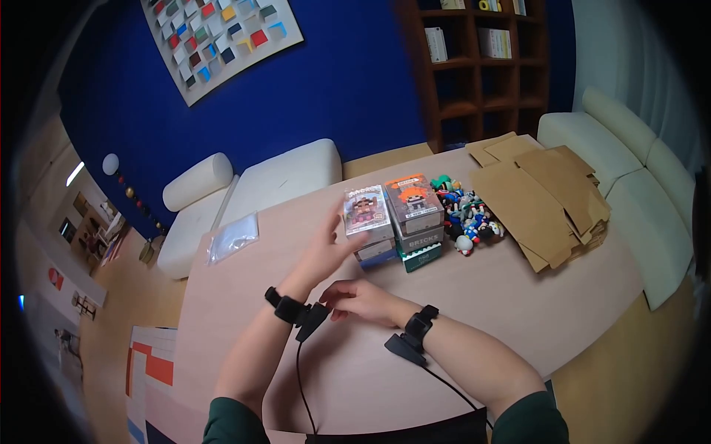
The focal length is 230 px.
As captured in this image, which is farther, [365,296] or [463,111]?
[463,111]

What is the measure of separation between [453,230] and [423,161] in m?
0.260

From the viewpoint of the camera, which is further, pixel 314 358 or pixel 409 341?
pixel 314 358

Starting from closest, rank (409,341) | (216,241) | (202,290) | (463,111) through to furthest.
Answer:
(409,341) → (202,290) → (216,241) → (463,111)

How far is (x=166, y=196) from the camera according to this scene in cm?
176.8

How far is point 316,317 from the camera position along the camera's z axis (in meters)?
0.330

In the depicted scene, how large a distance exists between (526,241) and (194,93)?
7.615ft

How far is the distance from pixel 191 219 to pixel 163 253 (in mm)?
468

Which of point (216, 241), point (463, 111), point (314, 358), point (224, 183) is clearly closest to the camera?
point (314, 358)

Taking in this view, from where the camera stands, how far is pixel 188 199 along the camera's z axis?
1862 mm

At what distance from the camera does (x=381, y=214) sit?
39.3 centimetres

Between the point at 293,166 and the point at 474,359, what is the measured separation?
170.9 cm

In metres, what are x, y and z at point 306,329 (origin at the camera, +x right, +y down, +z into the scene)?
(-0.087, 0.165, 0.322)

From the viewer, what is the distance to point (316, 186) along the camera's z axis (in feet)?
4.693

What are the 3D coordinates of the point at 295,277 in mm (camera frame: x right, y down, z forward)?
(-97, 78, 317)

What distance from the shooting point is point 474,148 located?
581mm

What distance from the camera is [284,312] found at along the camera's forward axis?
301mm

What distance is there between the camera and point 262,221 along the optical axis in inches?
26.47

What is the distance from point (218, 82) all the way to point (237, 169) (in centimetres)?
90.5

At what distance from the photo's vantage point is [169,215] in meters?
1.969

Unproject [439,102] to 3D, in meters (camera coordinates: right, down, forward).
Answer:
(0.568, -0.896, 1.425)

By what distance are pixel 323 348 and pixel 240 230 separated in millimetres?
475

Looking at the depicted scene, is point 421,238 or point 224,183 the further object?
point 224,183
